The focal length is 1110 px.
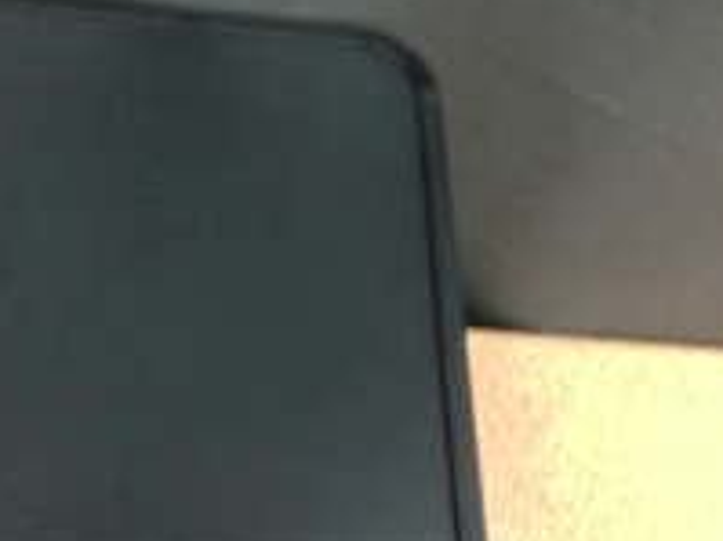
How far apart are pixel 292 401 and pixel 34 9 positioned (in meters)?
0.10

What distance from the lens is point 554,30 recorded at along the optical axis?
38.8 centimetres

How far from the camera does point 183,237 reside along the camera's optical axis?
8.36 inches

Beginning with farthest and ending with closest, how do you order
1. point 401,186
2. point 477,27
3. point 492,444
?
point 492,444
point 477,27
point 401,186

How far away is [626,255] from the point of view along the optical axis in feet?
1.66

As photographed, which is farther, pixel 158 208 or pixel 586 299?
pixel 586 299

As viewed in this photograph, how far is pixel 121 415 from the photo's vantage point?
192 mm

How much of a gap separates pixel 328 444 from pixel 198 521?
0.03m

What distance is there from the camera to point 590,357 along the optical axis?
57.8 cm

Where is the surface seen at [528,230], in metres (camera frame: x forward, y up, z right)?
(0.501, 0.018, 0.075)

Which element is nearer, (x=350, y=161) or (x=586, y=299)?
(x=350, y=161)

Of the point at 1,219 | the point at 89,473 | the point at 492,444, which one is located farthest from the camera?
the point at 492,444

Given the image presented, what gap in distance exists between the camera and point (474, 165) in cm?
47.0

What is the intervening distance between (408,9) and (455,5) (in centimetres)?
1.7

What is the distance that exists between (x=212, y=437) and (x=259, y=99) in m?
0.08

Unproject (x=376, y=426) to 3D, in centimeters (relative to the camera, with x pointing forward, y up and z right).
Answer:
(19.9, -2.8, 0.3)

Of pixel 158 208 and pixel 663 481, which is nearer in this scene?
pixel 158 208

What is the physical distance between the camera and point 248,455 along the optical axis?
19.3 centimetres

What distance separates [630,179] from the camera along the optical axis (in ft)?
1.48

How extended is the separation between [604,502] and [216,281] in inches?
14.73

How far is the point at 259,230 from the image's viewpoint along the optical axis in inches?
8.52

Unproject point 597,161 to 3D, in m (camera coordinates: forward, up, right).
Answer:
(0.444, 0.043, 0.094)

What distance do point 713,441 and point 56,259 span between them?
1.441 feet
